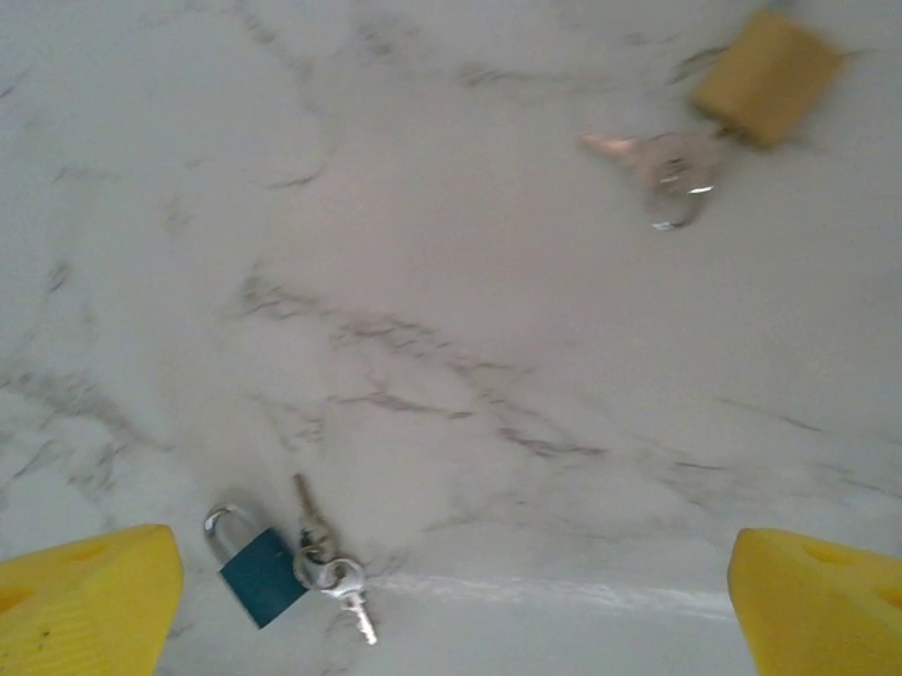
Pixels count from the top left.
[request] Moving the blue padlock at (260, 572) away from the photo's centre by pulling: which side is the puller on, right or left? Answer in JSON.
[reply] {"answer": "left"}
[request] Which half, top or bottom, does the gold padlock at (768, 59) occupy after the frame is given a three-quarter turn clockwise? Answer in JSON.
[reply] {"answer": "top"}
[request] Which side of the gold padlock at (768, 59), right or left, should a spoon go if it must sit between the gold padlock at (768, 59) and the blue padlock at (260, 572) in the picture? Answer in JSON.
[reply] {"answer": "left"}
